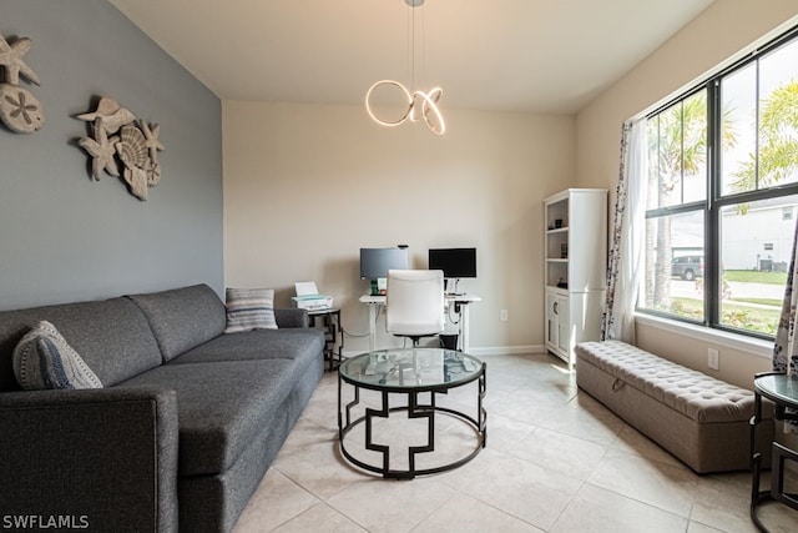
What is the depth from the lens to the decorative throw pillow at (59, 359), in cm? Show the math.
Edge pixels: (16, 380), (101, 381)
Physical span parallel to the image plane ≈ 30.9 cm
Apparent span = sqrt((101 - 16)^2 + (381 - 380)^2) = 85 px
Focal length ≈ 350 px
Distance from the camera = focal length * physical span / apparent span = 350 * 30.9 / 85 = 127.2 cm
